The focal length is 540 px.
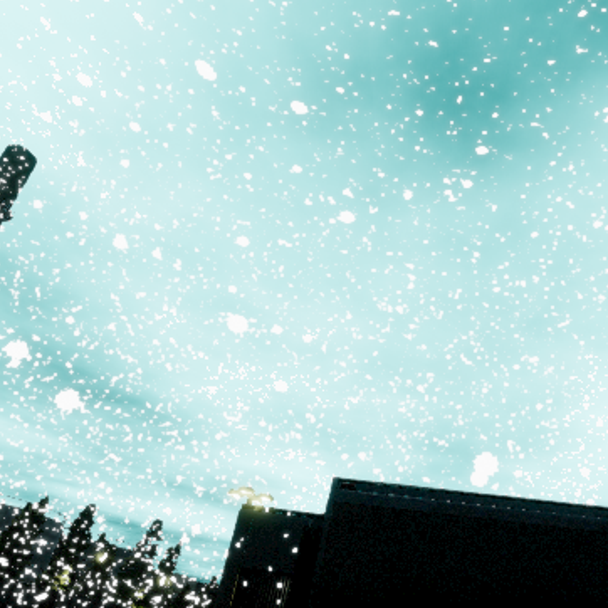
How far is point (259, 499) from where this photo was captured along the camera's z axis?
30.6m

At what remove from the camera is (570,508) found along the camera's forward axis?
13.8ft

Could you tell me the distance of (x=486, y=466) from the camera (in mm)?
3386

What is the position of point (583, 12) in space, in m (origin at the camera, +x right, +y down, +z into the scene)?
(4.28, -4.23, 8.35)

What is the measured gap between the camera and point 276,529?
23623 millimetres

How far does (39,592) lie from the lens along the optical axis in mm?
50956

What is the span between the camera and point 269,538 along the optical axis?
23.4m

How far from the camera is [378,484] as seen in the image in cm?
473

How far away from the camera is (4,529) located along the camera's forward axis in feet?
233

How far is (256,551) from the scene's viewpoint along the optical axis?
2320cm
